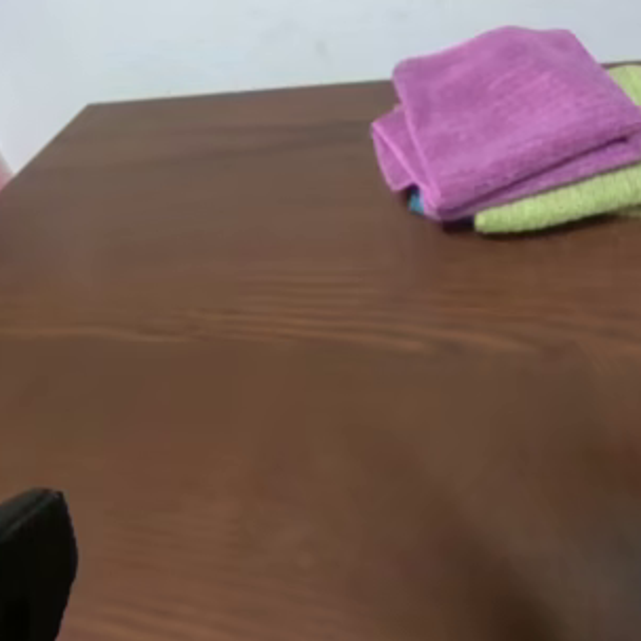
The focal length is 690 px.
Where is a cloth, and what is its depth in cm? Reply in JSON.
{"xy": [515, 121], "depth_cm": 43.5}
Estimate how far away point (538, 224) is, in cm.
43.9
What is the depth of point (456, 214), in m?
0.440
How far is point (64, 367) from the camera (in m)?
0.452
